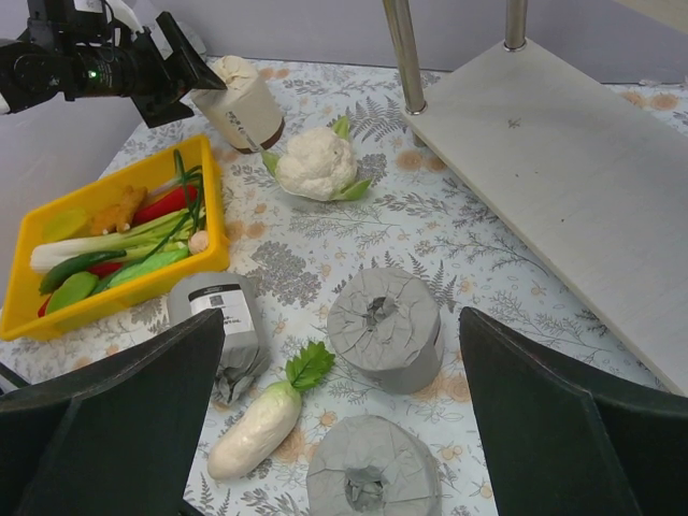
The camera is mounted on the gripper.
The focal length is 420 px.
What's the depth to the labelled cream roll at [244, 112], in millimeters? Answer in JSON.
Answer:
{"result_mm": 645}
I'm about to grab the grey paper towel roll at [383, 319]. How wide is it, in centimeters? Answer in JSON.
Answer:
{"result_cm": 13}
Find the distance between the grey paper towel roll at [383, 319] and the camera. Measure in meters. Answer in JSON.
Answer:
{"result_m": 0.40}
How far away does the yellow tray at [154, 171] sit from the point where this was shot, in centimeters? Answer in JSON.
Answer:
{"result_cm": 71}
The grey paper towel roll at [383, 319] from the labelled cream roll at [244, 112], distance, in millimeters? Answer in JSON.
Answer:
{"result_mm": 422}
